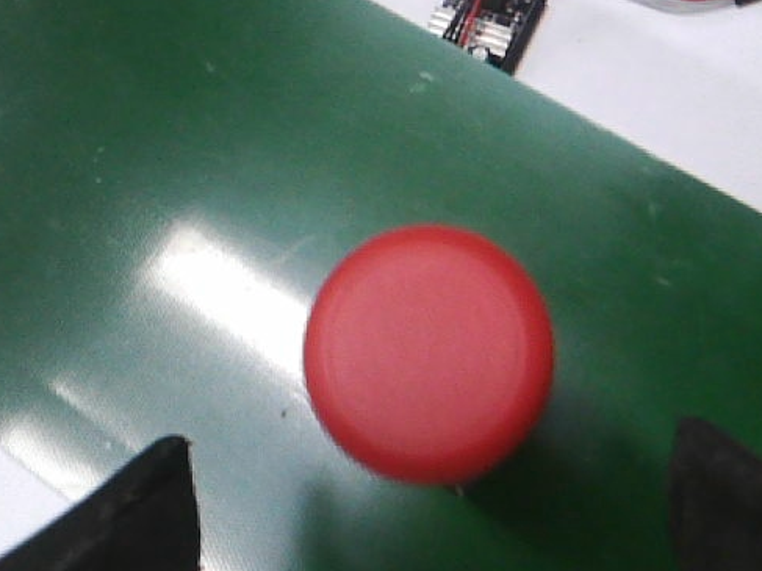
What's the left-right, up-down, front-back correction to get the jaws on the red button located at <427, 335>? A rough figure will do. Left by 0 inches, up by 1 inch and forward by 0 inches
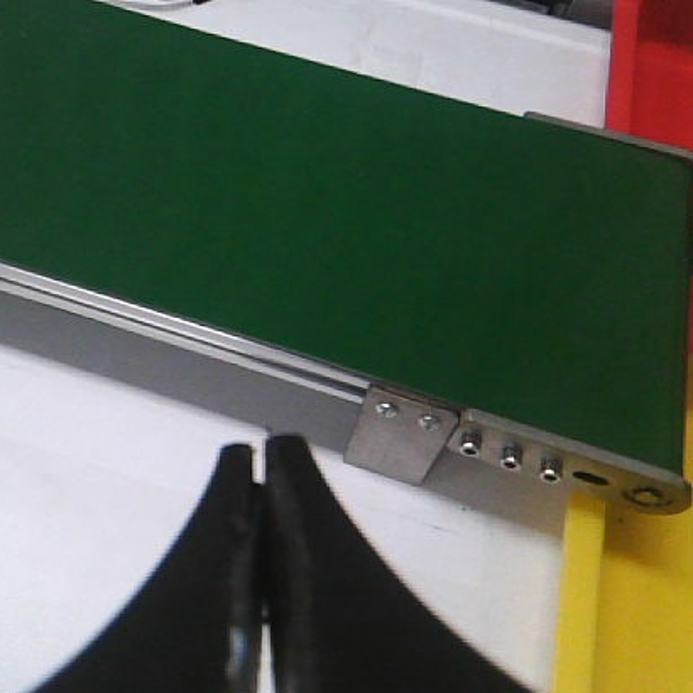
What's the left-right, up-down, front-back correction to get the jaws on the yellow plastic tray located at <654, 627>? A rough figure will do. Right by 6 inches, down by 7 inches and forward by 6 inches
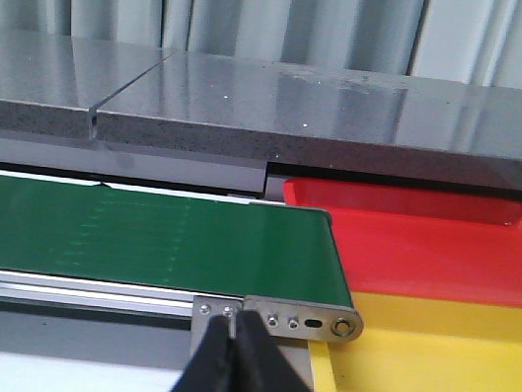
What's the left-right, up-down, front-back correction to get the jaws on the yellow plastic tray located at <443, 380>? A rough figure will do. Right by 6 inches, down by 7 inches and forward by 8 inches
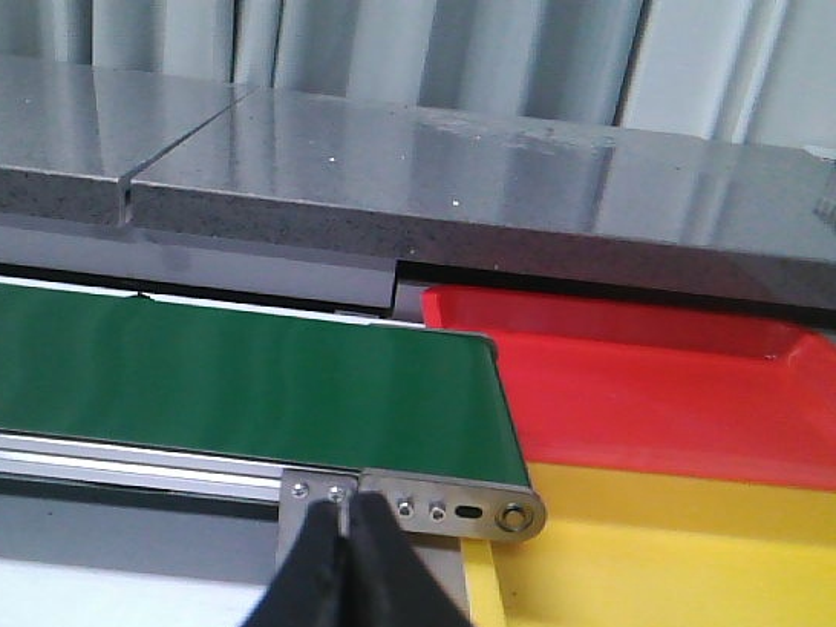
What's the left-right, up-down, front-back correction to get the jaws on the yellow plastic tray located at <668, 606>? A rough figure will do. Right by 6 inches, down by 7 inches and forward by 8 inches
